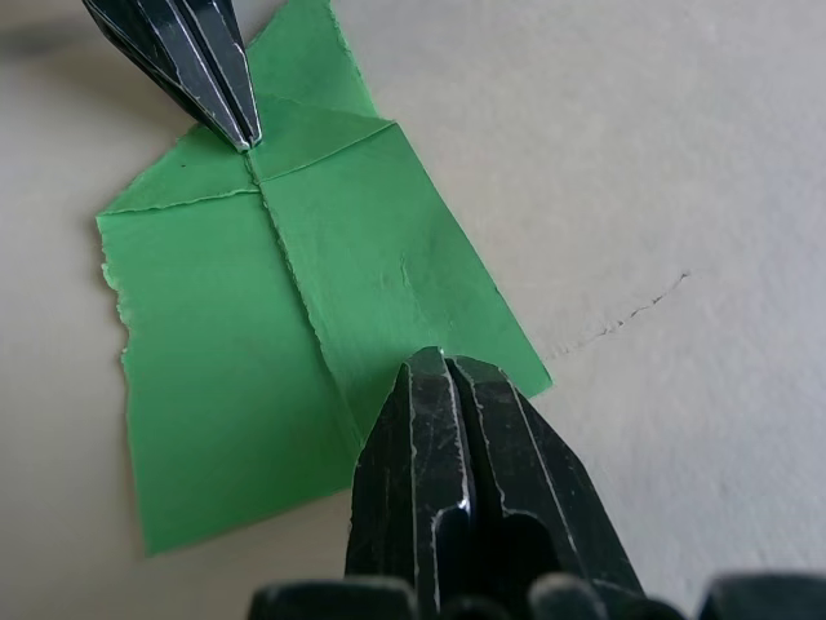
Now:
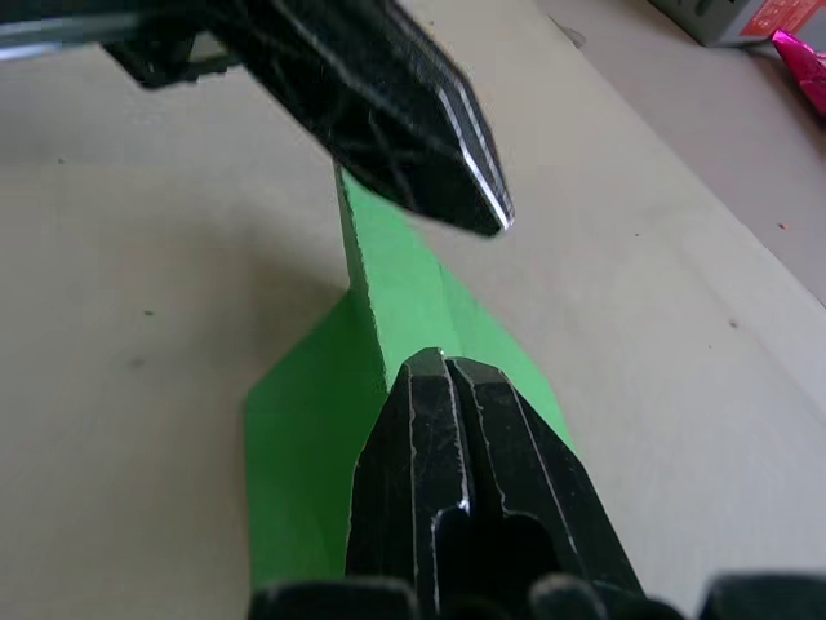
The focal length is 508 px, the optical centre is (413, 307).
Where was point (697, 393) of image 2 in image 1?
out of view
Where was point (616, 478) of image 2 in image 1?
[781, 194]
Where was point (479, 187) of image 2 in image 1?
moved
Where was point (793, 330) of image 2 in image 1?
out of view
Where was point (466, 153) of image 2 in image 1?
moved
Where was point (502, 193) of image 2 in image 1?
moved
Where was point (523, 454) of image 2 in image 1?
on the gripper
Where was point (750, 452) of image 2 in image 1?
out of view
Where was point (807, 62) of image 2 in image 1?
out of view
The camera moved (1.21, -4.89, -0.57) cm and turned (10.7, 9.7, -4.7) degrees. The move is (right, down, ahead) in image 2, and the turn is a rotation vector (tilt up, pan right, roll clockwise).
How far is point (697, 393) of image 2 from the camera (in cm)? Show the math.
Match in image 1: out of view, so can't triangulate
Estimated depth ≈ 18.1 cm
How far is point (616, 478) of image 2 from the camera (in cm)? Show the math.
Match in image 1: (781, 194)
Lens distortion: small
Corrected for the turn = (781, 194) rotated by (-10.7, -9.7, 4.7) degrees = (662, 320)
Disparity in y = 320 − 478 = -158 px
Pixels from centre = 320 − 307 = 13 px
Depth = (focal length × move down − pixels from centre × move ahead) ÷ disparity = (508 × (-4.89) − 13 × (-0.57)) ÷ (-158) = (-2484.12 − (-7.41)) ÷ (-158) = -2476.71 ÷ (-158) = 15.7 cm
